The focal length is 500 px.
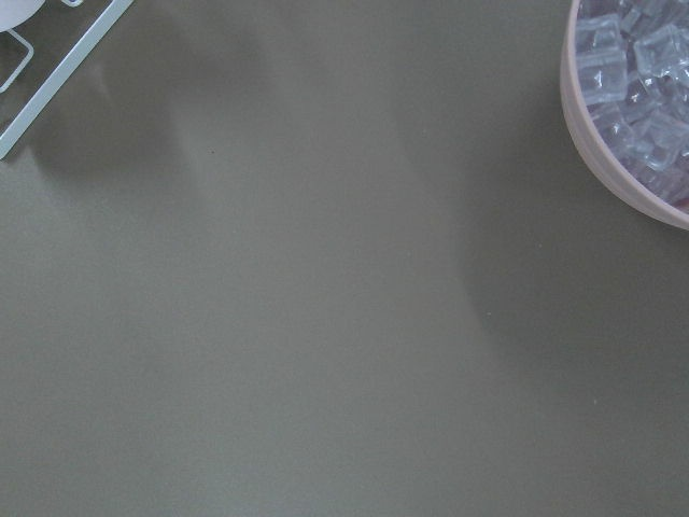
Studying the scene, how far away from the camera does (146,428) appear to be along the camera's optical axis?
0.37m

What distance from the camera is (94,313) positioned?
14.76 inches

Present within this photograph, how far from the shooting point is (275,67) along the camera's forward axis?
14.48 inches

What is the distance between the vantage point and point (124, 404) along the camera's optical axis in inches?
14.59

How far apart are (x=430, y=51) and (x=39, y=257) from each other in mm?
329

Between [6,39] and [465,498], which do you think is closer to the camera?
[465,498]

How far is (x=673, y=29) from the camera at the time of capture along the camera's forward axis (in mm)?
279

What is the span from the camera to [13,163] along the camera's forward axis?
38.5 centimetres

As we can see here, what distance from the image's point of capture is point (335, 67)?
1.193ft

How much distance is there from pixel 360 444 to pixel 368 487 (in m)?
0.03

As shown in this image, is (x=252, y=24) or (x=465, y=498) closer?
(x=465, y=498)

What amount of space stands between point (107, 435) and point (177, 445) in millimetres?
54

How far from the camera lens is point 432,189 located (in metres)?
0.35

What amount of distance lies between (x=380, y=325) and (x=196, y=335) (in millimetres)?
135

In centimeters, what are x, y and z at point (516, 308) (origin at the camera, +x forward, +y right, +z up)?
(34.6, 11.8, -3.3)

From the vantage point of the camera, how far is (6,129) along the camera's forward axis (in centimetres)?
38.4

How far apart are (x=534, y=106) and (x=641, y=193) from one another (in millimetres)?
127

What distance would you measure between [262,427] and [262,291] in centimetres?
9.7

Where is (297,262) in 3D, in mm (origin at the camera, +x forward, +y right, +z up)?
(361, -34, -1)

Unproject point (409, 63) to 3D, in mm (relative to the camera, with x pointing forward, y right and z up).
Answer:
(358, 46, 142)
